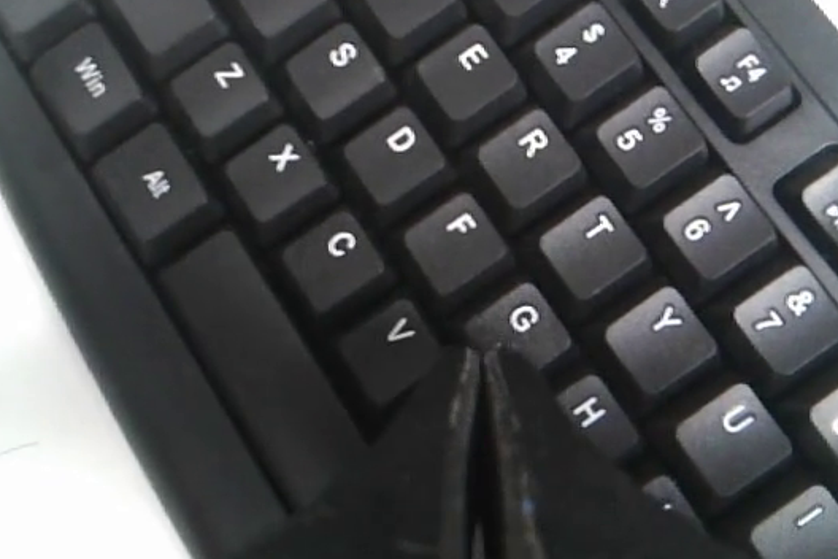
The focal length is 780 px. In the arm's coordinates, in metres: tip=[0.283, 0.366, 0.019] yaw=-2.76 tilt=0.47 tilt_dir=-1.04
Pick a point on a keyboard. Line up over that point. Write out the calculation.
Keyboard: pixel (318, 131)
Spot straight below the gripper: (482, 436)
Error right in the image ≈ -0.031 m
Error up in the image ≈ 0.052 m
Image right, in the arm's axes = (cos(yaw), sin(yaw)) = (cos(-2.76), sin(-2.76)) = (-0.928, -0.372)
Image up, in the arm's axes = (-sin(yaw), cos(yaw)) = (0.372, -0.928)
Move = error right × image right + error up × image up = -0.031 × (-0.928, -0.372) + 0.052 × (0.372, -0.928) = (0.048, -0.037) m
New position = tip + move = (0.283, 0.366) + (0.048, -0.037) = (0.331, 0.329) m
Length of the move = √(0.048² + (-0.037)²) = 0.061 m
Lined up to begin with (within 0.02 m)? 0.061 ≥ 0.02, so no
